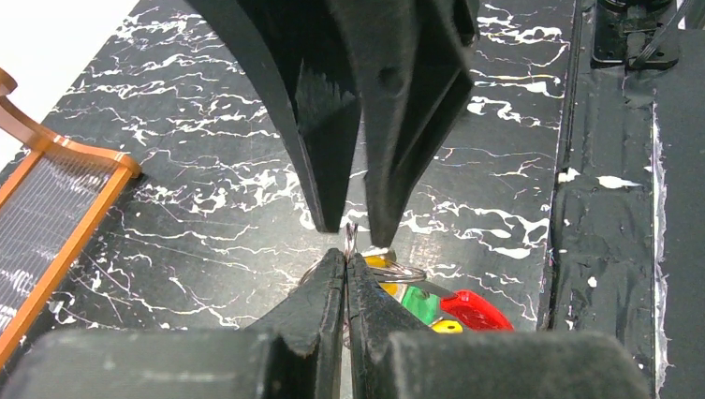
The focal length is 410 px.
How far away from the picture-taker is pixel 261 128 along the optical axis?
18.38 inches

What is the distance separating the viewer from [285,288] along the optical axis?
354 millimetres

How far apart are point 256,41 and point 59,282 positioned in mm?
408

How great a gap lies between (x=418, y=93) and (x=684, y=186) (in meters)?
0.28

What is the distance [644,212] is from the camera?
309mm

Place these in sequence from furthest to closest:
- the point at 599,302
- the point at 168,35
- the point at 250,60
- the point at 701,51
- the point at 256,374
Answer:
the point at 168,35 → the point at 701,51 → the point at 599,302 → the point at 250,60 → the point at 256,374

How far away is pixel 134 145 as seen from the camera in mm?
514

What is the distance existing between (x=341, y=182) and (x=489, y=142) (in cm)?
24.0

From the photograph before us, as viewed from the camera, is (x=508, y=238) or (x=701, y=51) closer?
(x=508, y=238)

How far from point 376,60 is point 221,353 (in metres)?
0.10

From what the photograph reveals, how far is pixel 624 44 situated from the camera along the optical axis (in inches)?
15.37

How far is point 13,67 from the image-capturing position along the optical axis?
577 millimetres

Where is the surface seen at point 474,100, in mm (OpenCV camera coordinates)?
(122, -99, 408)

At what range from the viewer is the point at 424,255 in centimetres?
33.6

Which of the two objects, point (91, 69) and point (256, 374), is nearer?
point (256, 374)

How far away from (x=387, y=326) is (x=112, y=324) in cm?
39.6

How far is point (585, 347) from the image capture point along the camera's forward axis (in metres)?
0.03

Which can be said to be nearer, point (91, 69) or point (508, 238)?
point (508, 238)

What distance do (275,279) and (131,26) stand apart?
0.58 meters

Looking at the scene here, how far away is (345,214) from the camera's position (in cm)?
37.7

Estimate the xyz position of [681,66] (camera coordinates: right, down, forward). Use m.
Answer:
(0.298, -0.120, 0.366)

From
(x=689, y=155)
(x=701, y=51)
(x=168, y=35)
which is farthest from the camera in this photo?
(x=168, y=35)

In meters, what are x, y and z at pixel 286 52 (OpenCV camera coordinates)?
(-0.022, -0.048, 0.135)
